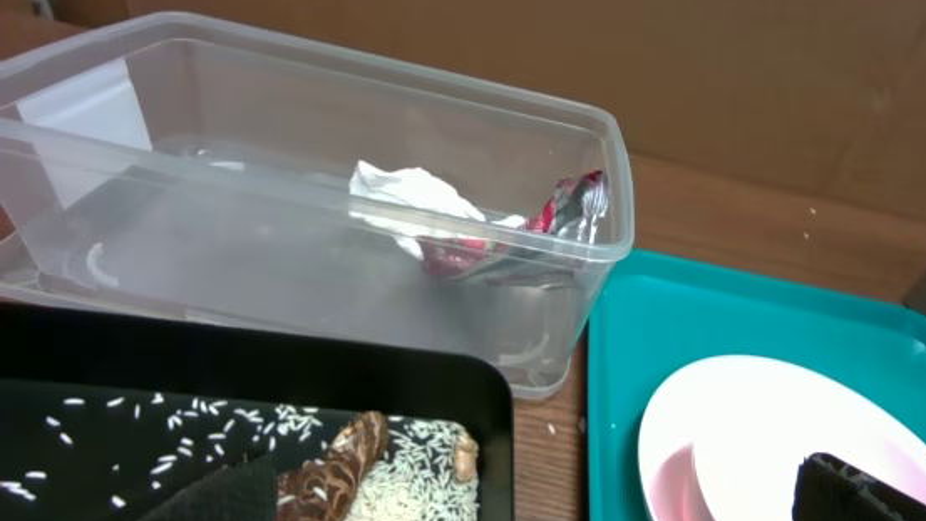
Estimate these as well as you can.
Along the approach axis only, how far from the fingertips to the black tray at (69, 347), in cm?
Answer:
about 13.0 cm
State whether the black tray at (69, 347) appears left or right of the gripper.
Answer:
left
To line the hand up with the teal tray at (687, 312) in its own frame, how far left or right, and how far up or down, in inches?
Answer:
4.3 in to the right, 4.8 in down
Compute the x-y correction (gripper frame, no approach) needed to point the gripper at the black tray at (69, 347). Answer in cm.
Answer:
20.7 cm to the left, 5.9 cm down
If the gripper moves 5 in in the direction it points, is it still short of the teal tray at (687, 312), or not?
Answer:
yes
